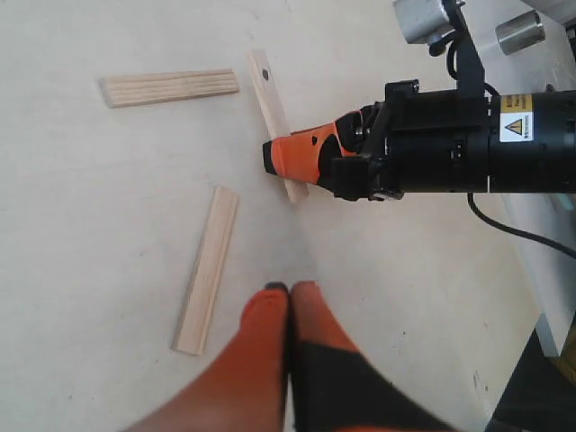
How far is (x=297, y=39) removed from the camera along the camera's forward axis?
428mm

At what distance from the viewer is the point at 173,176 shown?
0.920ft

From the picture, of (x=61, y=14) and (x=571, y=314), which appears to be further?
(x=571, y=314)

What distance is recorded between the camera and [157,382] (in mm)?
240

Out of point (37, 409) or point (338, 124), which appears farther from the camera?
point (338, 124)

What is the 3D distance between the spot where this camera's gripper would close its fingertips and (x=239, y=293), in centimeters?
18.0

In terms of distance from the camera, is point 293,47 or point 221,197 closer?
point 221,197

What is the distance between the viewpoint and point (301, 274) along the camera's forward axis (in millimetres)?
340

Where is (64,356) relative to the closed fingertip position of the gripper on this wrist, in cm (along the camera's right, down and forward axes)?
(-10.8, 4.5, 9.4)

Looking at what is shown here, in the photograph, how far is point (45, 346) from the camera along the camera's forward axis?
0.209 meters

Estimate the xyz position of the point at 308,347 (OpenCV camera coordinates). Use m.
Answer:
(0.004, 0.029, 0.084)

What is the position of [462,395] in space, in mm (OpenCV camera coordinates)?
(185, 211, 474)

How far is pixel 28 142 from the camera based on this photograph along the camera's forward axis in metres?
0.227

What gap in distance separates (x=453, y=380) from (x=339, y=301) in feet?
0.648

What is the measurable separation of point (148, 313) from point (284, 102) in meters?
0.216

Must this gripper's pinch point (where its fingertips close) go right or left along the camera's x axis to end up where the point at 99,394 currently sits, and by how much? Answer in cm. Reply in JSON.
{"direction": "left", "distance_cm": 9.3}

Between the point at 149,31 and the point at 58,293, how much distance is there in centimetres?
18.0

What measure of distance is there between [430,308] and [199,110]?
32.2 centimetres

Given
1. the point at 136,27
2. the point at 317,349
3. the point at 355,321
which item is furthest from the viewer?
the point at 355,321

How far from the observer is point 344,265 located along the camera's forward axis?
1.258 feet

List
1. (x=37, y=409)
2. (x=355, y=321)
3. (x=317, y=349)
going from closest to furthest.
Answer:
(x=317, y=349) → (x=37, y=409) → (x=355, y=321)

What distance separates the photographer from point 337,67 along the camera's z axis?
1.536 ft

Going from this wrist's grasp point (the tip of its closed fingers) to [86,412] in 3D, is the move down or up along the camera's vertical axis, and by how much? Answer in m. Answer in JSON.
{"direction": "down", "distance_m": 0.072}

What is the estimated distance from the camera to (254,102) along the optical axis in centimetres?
35.6

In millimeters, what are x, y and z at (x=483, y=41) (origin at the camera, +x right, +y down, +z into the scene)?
(384, -301, 873)

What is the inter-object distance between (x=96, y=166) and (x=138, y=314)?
8.5cm

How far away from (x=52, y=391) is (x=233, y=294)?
0.113 metres
